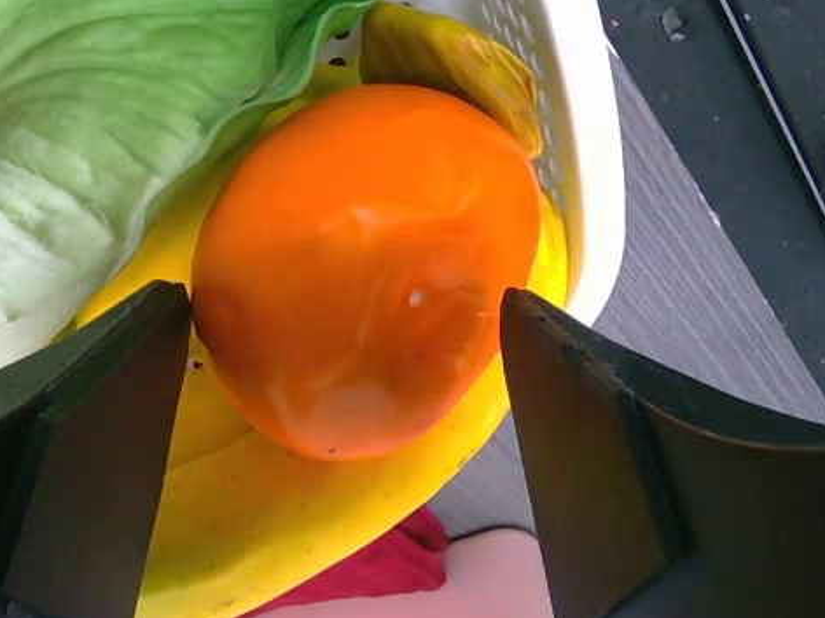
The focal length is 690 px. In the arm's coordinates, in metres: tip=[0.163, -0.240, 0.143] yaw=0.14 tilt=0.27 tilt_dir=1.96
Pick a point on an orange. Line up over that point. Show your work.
Orange: at (366, 240)
Going straight down, the gripper lands at: (342, 297)
Offset right in the picture ≈ 0.005 m
Offset up in the picture ≈ 0.022 m
Picture right, in the arm's axes = (cos(yaw), sin(yaw)) = (cos(0.14), sin(0.14)) = (0.990, 0.140)
Picture up, in the arm's axes = (-sin(yaw), cos(yaw)) = (-0.140, 0.990)
Move = offset right × picture right + offset up × picture up = 0.005 × (0.990, 0.140) + 0.022 × (-0.140, 0.990) = (0.002, 0.022) m
Target = tip + move = (0.163, -0.240) + (0.002, 0.022) = (0.165, -0.218) m
Distance to move = √(0.002² + 0.022²) = 0.022 m
Lined up before moving (within 0.02 m)? 0.022 ≥ 0.02, so no
